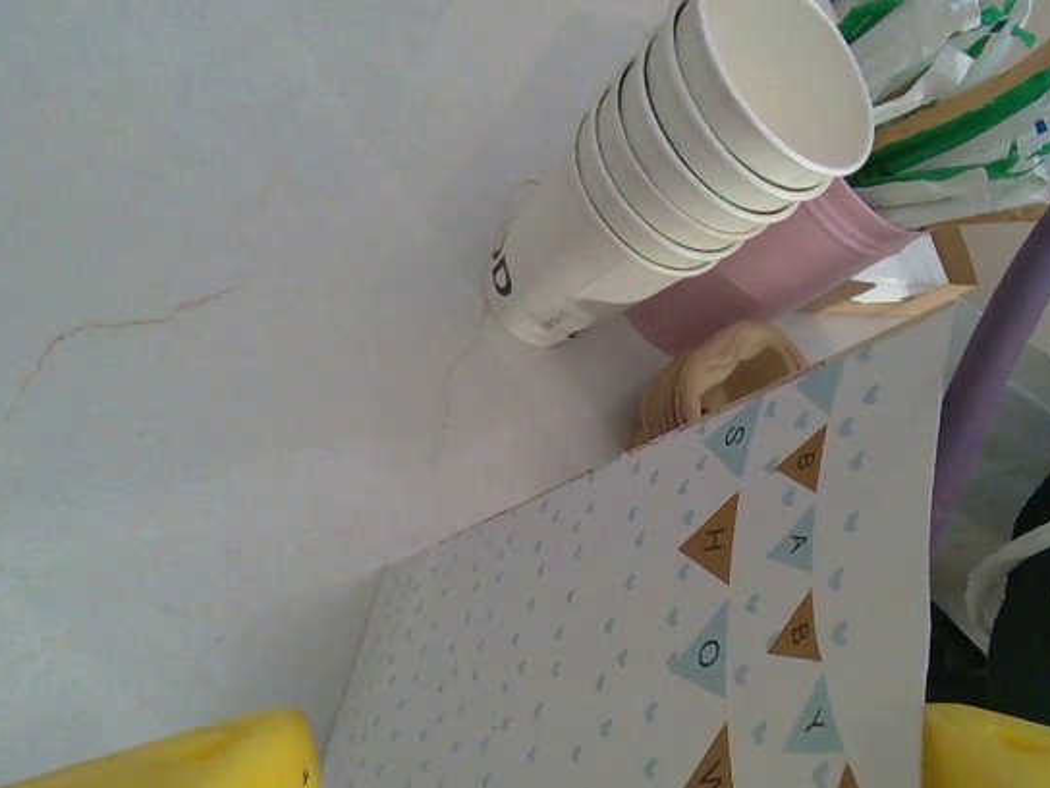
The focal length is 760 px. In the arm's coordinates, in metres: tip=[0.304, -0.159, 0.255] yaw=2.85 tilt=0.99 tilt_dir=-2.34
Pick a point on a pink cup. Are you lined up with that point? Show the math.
Pink cup: at (803, 255)
Where the gripper would land if lowered straight down: (243, 766)
Gap right in the image ≈ 0.203 m
Gap up in the image ≈ 0.234 m
Image right, in the arm's axes = (cos(yaw), sin(yaw)) = (cos(2.85), sin(2.85)) = (-0.958, 0.287)
Image up, in the arm's axes = (-sin(yaw), cos(yaw)) = (-0.287, -0.958)
Move = gap right × image right + gap up × image up = 0.203 × (-0.958, 0.287) + 0.234 × (-0.287, -0.958) = (-0.262, -0.166) m
Goal = tip + move = (0.304, -0.159) + (-0.262, -0.166) = (0.042, -0.325) m
Distance to move = √((-0.262)² + (-0.166)²) = 0.310 m
Lined up (within 0.02 m)? 0.310 ≥ 0.02, so no
